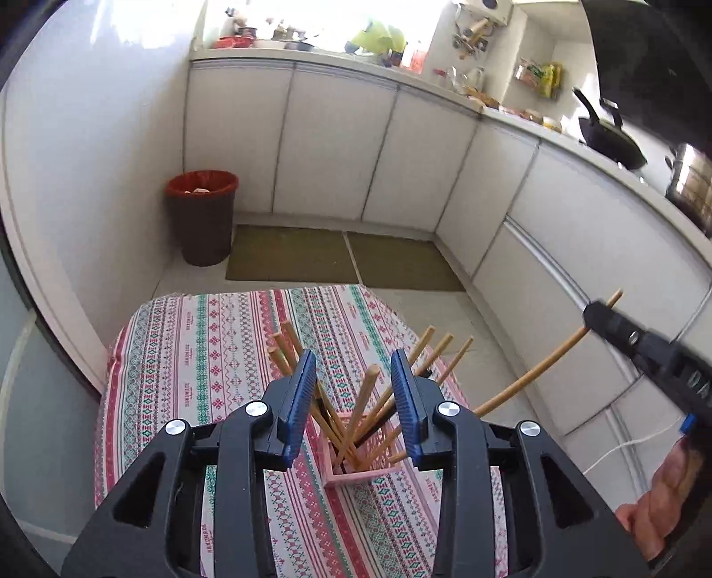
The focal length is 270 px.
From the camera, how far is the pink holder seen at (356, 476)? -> 223 mm.
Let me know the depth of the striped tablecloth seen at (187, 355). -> 371 mm.
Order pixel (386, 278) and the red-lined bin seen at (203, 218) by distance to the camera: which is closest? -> The red-lined bin seen at (203, 218).
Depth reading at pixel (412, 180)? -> 1127 mm.
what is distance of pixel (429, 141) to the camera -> 1003 mm.
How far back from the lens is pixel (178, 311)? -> 424 mm.
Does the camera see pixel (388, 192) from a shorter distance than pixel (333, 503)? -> No.
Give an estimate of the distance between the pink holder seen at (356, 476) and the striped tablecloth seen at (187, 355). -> 318 mm.
